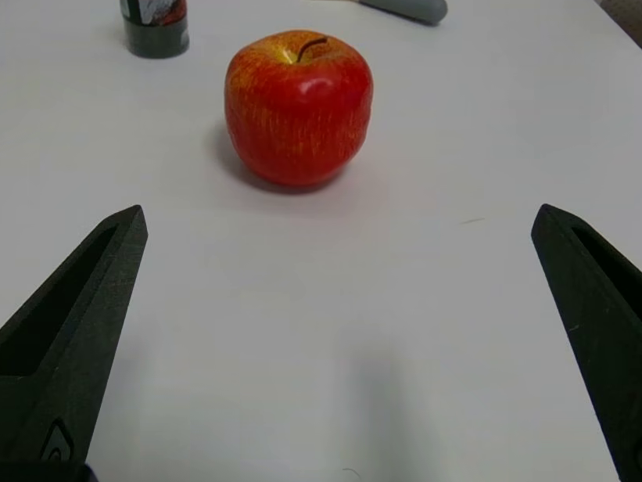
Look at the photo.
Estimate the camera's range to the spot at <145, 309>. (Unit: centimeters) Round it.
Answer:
22 cm
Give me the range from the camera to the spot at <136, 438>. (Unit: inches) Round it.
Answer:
7 in
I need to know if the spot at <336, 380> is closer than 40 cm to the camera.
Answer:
Yep
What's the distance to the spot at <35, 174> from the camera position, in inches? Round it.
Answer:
11 in
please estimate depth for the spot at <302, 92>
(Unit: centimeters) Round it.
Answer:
24 cm
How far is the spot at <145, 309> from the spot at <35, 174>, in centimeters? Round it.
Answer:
12 cm
